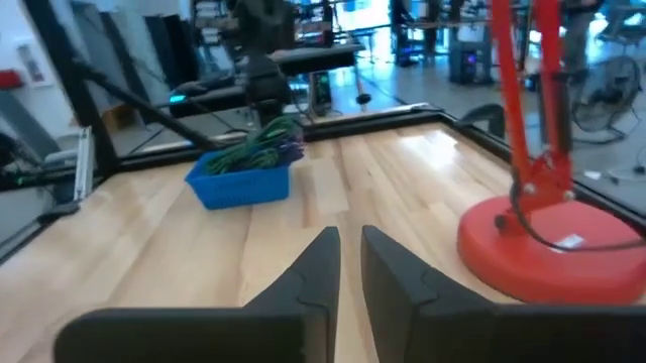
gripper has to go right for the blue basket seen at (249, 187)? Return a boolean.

False

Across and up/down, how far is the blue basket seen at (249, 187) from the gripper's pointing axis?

0.112m to the left; 0.113m down.

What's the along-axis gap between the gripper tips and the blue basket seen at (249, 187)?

0.338m.

